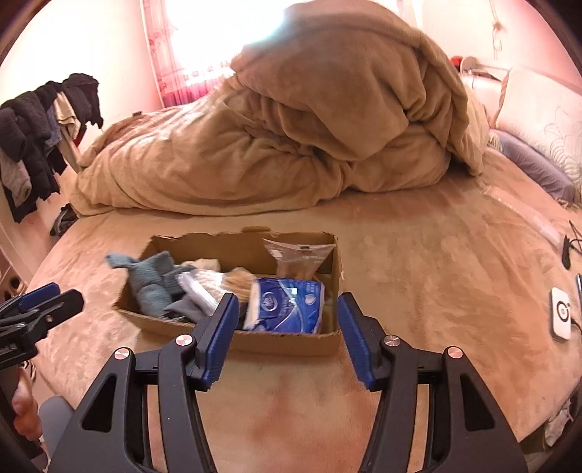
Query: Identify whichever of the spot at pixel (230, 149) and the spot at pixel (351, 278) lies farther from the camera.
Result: the spot at pixel (230, 149)
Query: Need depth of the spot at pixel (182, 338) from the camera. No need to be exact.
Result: 0.07 meters
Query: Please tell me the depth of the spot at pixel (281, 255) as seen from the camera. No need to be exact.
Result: 0.23 meters
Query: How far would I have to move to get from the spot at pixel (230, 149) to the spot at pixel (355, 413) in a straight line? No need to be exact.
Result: 0.42 meters
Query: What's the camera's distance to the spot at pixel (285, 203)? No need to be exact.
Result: 0.41 meters
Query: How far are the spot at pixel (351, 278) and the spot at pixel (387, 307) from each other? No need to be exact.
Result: 0.06 meters
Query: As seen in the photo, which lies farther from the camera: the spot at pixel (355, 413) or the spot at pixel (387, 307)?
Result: the spot at pixel (387, 307)
